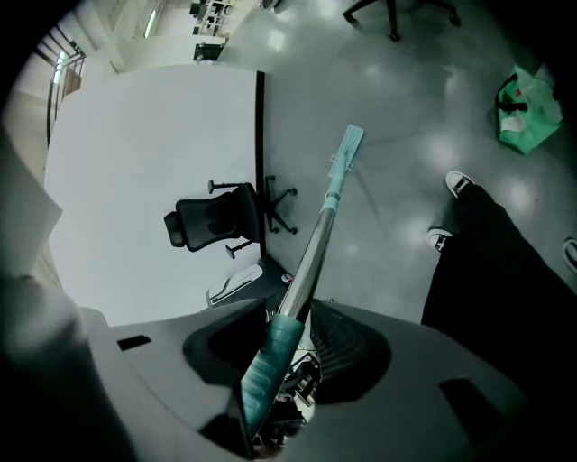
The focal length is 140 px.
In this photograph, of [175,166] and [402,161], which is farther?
[175,166]

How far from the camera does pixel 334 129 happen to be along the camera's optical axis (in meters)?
0.750

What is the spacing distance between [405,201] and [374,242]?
12.15 inches

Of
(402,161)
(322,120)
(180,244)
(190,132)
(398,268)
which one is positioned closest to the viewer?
(402,161)

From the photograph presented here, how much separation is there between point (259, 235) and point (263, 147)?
41.68 inches

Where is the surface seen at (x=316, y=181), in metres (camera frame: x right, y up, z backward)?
(0.222, 0.395, -1.015)

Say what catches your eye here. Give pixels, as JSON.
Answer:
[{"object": "green bag", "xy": [524, 97]}]

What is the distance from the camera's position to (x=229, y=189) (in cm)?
138.3

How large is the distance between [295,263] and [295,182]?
894mm

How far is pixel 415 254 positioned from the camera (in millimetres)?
588

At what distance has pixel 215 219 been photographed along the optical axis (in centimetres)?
130.3

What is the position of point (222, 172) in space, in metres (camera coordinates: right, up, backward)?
(-0.697, 0.629, -1.289)

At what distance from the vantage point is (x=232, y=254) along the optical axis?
1071 mm

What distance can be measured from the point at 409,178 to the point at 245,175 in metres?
1.496

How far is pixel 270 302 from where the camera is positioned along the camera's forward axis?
153.2cm

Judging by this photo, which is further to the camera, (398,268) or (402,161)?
(398,268)

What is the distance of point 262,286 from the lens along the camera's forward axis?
1.610 m

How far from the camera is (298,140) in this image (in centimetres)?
101.7
